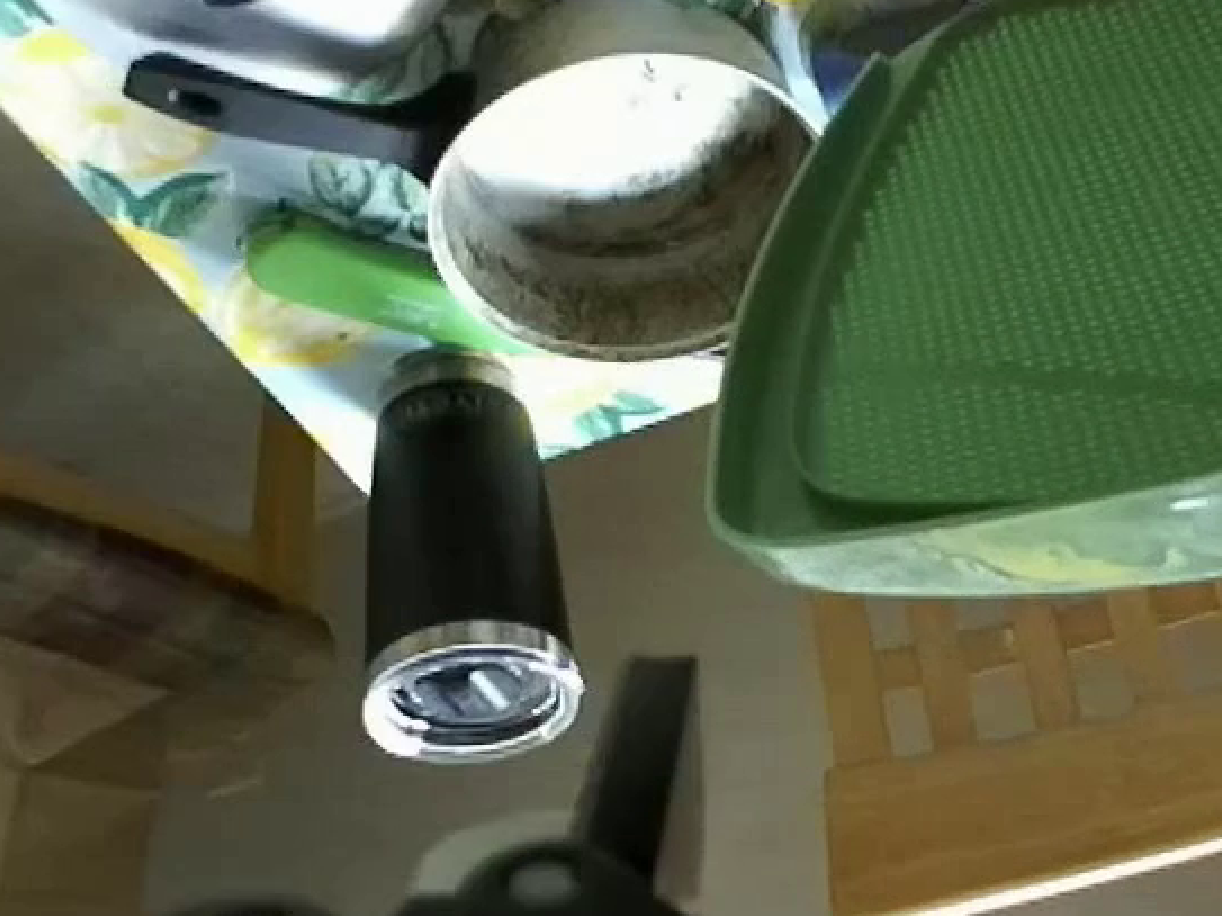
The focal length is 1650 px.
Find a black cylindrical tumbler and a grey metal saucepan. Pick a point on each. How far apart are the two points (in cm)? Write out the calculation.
Black cylindrical tumbler: at (462, 521), depth ≈ 72.2 cm
Grey metal saucepan: at (622, 219), depth ≈ 73.1 cm
Difference across the image ≈ 15.0 cm
Depth difference = 73.1 − 72.2 = 0.9 cm
Straight-line distance = √(difference across the image² + depth difference²) = √(15.0² + 0.9²) = 15.0 cm
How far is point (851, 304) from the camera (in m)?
0.31
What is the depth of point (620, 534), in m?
1.83
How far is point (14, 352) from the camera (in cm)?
175.6
